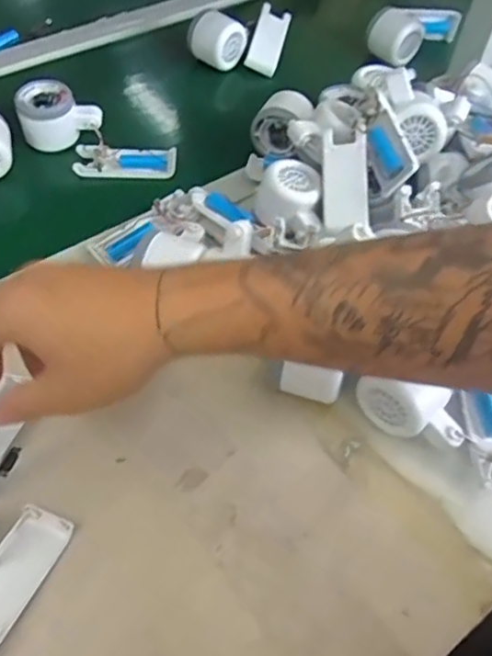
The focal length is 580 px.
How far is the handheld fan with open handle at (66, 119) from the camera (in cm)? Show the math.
Opposite edges: (18, 89), (171, 178)
Actual size ~ 18.5 cm
Size in pixels = sqrt((171 - 18)**2 + (178 - 89)**2) = 177 px
Distance from the camera = focal length * actual size / size in pixels = 580 * 18.5 / 177 = 60.6 cm
